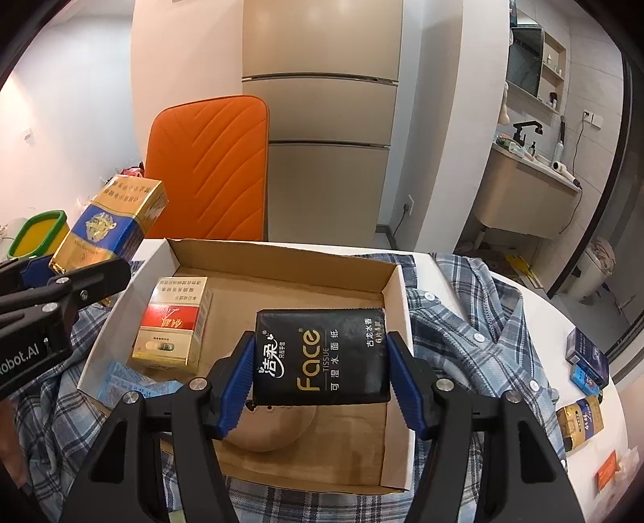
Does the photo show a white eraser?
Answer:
no
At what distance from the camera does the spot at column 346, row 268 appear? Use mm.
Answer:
223 mm
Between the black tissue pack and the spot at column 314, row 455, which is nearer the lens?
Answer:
the black tissue pack
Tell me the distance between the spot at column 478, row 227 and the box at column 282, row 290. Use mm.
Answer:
1735 mm
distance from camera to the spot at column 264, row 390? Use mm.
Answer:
97 mm
